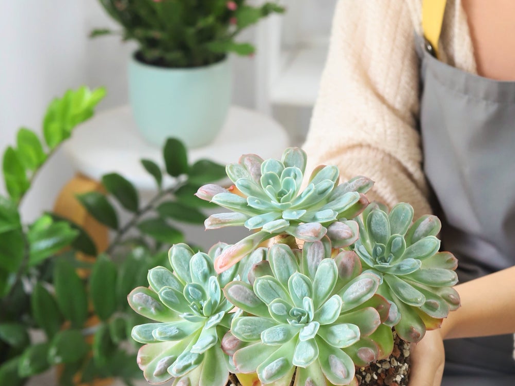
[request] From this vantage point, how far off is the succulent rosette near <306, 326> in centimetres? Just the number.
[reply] 83
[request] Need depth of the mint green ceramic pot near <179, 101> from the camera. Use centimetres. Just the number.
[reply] 191
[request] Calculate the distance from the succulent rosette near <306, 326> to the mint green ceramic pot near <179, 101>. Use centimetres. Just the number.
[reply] 115
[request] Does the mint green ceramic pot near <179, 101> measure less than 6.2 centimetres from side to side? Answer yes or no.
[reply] No.
